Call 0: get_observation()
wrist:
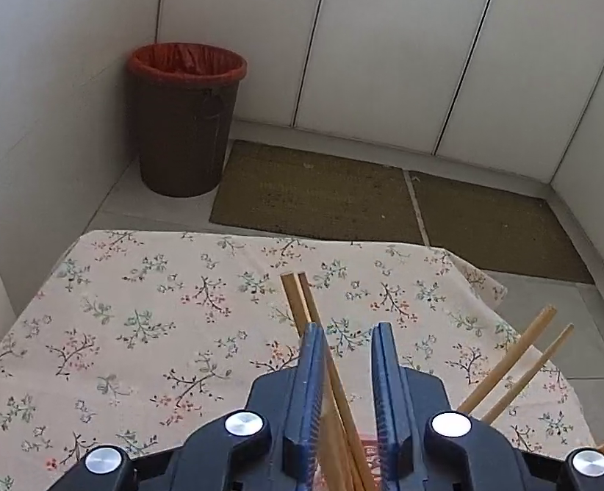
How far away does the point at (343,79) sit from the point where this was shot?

~1103 mm

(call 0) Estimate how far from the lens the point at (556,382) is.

~445 mm

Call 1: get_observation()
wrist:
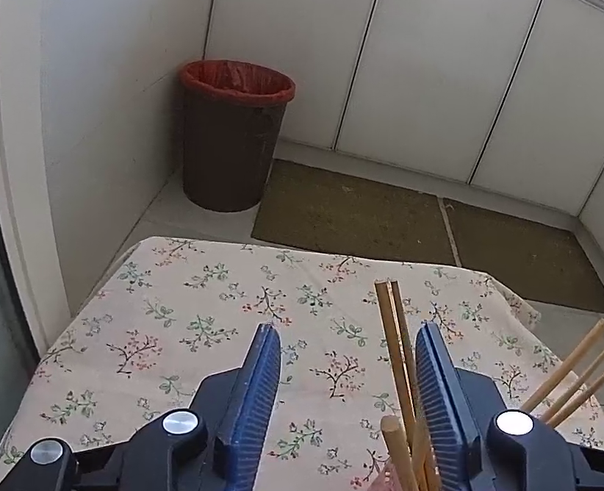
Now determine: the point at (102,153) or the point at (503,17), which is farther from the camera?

the point at (503,17)

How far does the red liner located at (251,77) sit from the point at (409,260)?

~590 mm

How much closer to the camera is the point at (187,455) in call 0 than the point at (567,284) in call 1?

1027 mm

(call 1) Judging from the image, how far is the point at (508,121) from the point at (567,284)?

~484 mm

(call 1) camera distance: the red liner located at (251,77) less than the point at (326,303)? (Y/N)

N

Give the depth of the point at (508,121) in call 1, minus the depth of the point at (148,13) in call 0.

171 mm

